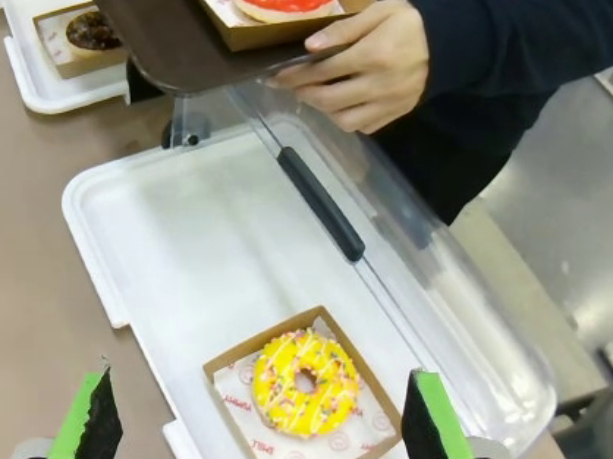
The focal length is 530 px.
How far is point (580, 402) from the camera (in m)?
1.056
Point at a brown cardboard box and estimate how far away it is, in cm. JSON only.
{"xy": [316, 317], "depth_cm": 48.1}
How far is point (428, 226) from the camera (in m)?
0.390
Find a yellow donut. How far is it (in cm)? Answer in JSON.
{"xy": [296, 412], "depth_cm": 42.6}
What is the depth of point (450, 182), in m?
0.671
